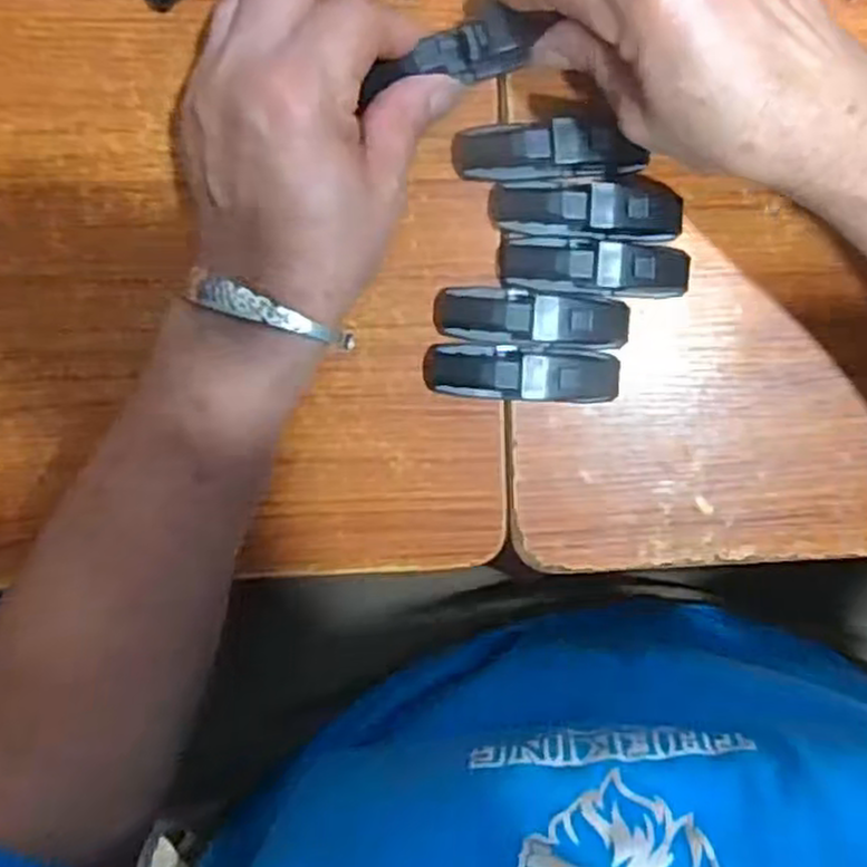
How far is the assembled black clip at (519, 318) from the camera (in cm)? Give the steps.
Edges: (433, 310), (628, 324)
Real span ≈ 7.8 cm
Apparent span = √((628 − 433)² + (324 − 310)²) = 196 px
Focal length ≈ 840 px
Depth = focal length × real span ÷ apparent span = 840 × 7.8 ÷ 196 = 33.4 cm
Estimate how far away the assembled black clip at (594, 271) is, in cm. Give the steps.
Edges: (497, 263), (689, 273)
Real span ≈ 7.6 cm
Apparent span = √((689 − 497)² + (273 − 263)²) = 192 px
Depth = focal length × real span ÷ apparent span = 840 × 7.6 ÷ 192 = 33.2 cm
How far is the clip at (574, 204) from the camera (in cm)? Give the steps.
Edges: (489, 208), (683, 208)
Real span ≈ 7.7 cm
Apparent span = 683 − 489 = 194 px
Depth = focal length × real span ÷ apparent span = 840 × 7.7 ÷ 194 = 33.3 cm
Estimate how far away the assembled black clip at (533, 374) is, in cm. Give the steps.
Edges: (423, 366), (619, 381)
Real span ≈ 7.8 cm
Apparent span = √((619 − 423)² + (381 − 366)²) = 197 px
Depth = focal length × real span ÷ apparent span = 840 × 7.8 ÷ 197 = 33.3 cm
